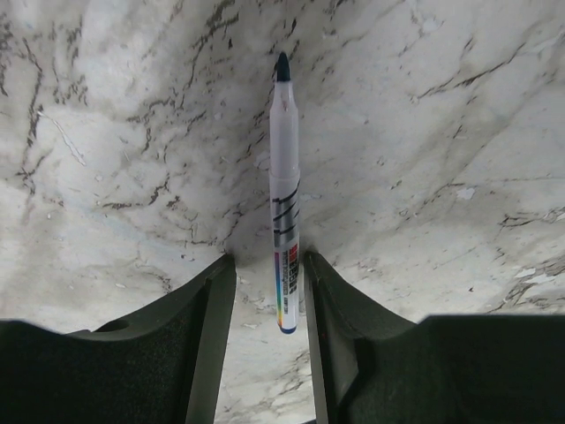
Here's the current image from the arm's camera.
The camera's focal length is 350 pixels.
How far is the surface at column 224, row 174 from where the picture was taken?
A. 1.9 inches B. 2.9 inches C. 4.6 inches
C

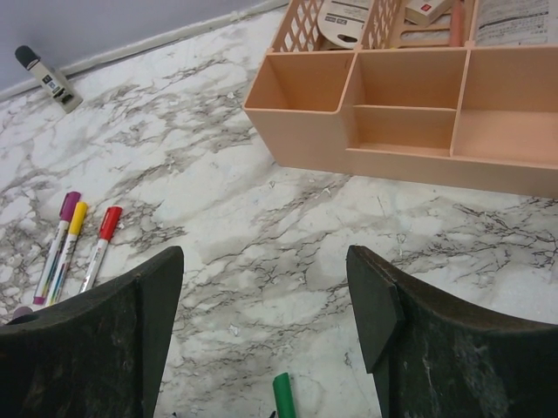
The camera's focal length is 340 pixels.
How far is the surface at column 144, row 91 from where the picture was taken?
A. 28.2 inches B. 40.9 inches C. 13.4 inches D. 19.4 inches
D

